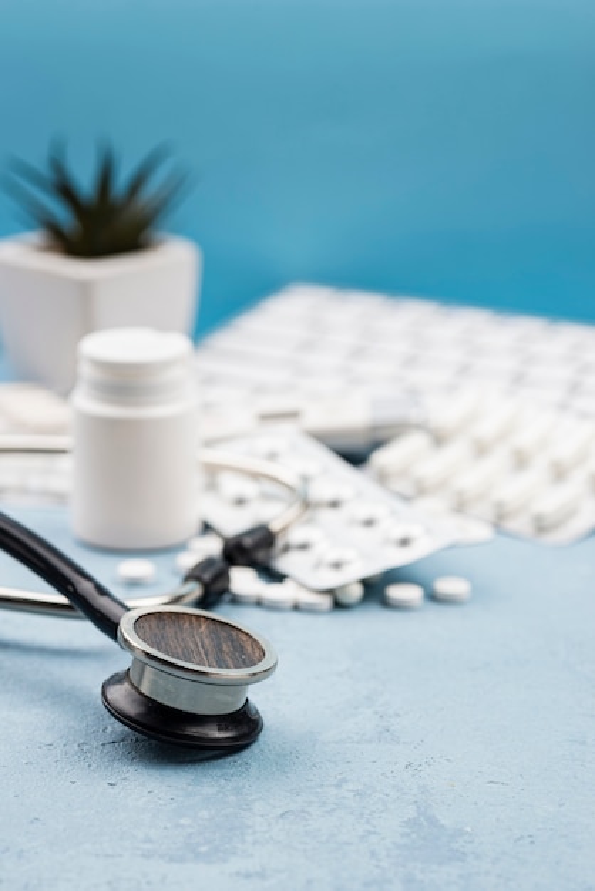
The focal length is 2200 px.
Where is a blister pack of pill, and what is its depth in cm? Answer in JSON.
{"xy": [332, 513], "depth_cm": 80.2}
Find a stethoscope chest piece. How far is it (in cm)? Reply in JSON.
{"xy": [188, 678], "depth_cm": 62.3}
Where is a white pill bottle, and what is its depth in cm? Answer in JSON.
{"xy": [134, 439], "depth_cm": 77.8}
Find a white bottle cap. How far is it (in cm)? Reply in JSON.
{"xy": [134, 365], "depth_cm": 77.5}
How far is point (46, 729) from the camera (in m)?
0.66
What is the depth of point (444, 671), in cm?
71.0
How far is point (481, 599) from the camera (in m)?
0.77
